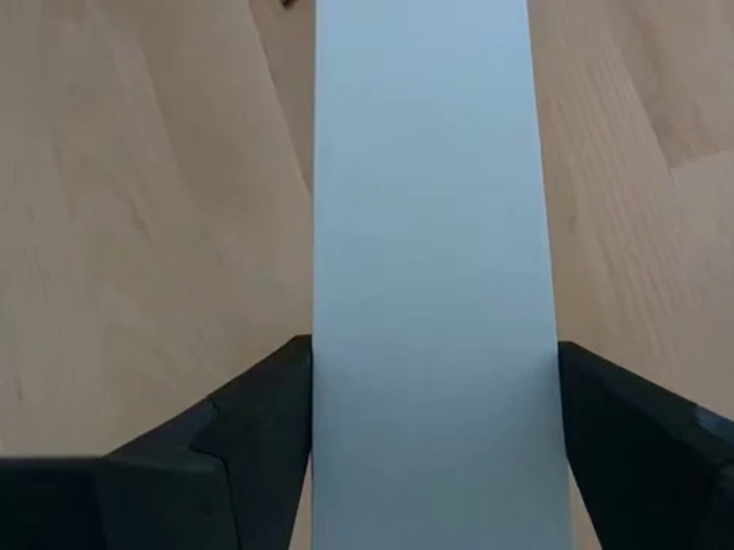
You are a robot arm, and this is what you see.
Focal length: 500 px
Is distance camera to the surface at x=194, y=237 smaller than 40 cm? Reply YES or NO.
YES
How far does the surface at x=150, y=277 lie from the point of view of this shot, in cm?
around 18.9 cm
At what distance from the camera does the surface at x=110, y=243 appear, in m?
around 0.191 m
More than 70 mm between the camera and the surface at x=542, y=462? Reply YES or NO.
YES
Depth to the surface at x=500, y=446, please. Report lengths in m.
around 0.096 m
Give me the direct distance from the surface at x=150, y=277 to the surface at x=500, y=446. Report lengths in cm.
around 14.6 cm
